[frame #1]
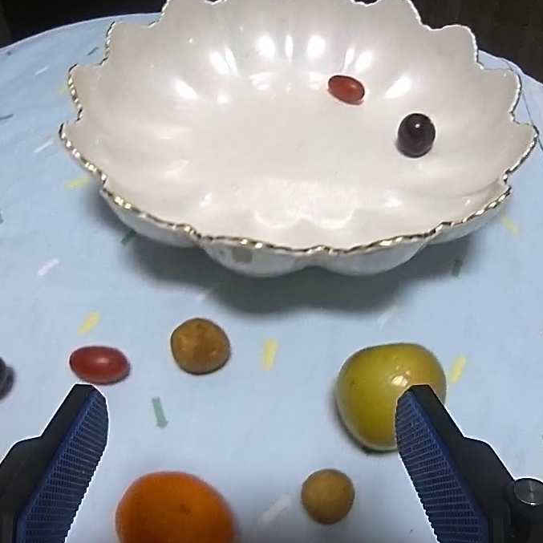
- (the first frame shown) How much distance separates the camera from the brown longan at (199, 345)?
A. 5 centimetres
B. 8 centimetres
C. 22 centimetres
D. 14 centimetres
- C.
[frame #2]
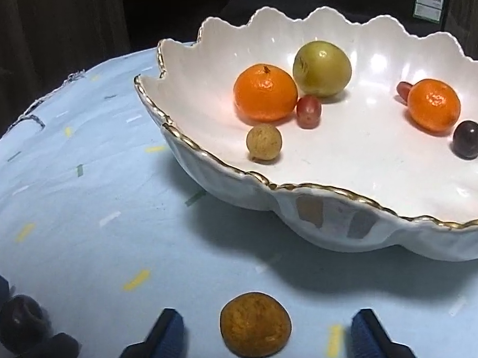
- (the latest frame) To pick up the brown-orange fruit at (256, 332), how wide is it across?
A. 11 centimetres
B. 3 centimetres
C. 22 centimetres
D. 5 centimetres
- B.
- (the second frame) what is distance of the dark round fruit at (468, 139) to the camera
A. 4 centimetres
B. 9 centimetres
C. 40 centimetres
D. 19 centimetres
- D.
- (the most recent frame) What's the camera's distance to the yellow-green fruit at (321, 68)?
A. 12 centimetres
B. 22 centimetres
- B.
